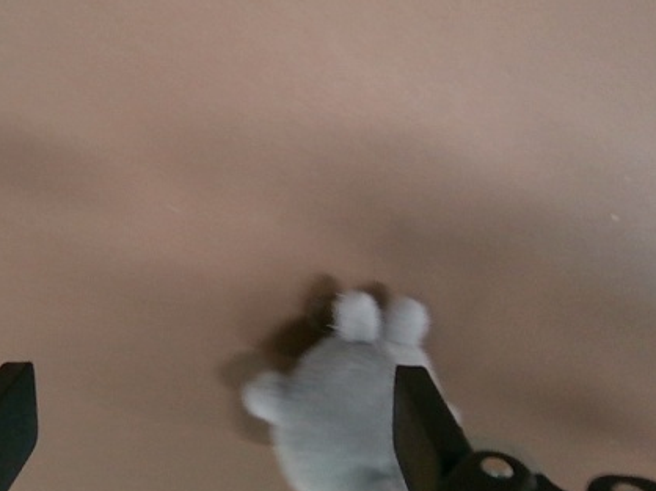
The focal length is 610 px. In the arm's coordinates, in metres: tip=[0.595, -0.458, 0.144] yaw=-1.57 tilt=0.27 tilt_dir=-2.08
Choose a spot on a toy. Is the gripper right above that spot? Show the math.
Toy: at (350, 422)
Where the gripper would land: (163, 235)
Error right in the picture ≈ 0.073 m
Error up in the picture ≈ -0.073 m
Picture right, in the arm's axes = (cos(yaw), sin(yaw)) = (cos(-1.57), sin(-1.57)) = (0.001, -1.000)
Picture up, in the arm's axes = (-sin(yaw), cos(yaw)) = (1.000, 0.001)
Move = error right × picture right + error up × picture up = 0.073 × (0.001, -1.000) + (-0.073) × (1.000, 0.001) = (-0.073, -0.073) m
New position = tip + move = (0.595, -0.458) + (-0.073, -0.073) = (0.522, -0.531) m
Length of the move = √((-0.073)² + (-0.073)²) = 0.103 m
Lined up (within 0.02 m)? 0.103 ≥ 0.02, so no
